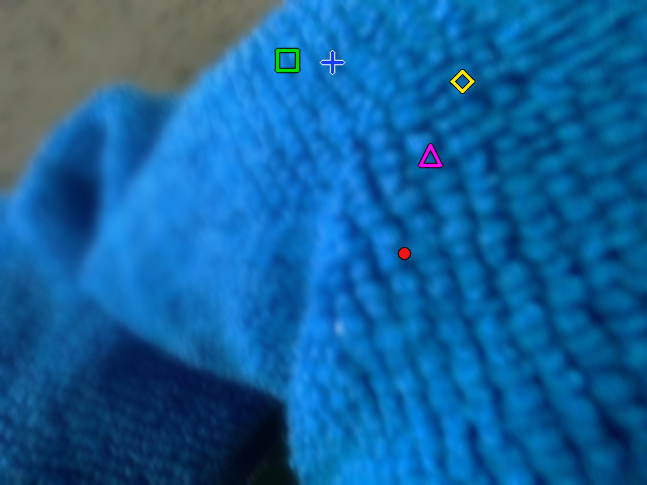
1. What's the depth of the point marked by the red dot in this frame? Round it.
From the lens, the point marked by the red dot is about 6 cm away.
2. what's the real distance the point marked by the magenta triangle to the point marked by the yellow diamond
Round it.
The direct distance between the point marked by the magenta triangle and the point marked by the yellow diamond works out to 1 cm.
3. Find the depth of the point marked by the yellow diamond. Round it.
The point marked by the yellow diamond appears at a camera distance of 6 cm.
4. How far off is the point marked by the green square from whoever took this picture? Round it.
The estimated depth of the point marked by the green square from the camera is 7 cm.
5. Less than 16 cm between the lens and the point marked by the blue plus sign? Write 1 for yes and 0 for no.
1
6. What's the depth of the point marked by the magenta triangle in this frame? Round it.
From the lens, the point marked by the magenta triangle is about 6 cm away.
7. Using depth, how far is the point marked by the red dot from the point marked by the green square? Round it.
The point marked by the green square lies at a distance from the point marked by the red dot of about 4 cm.
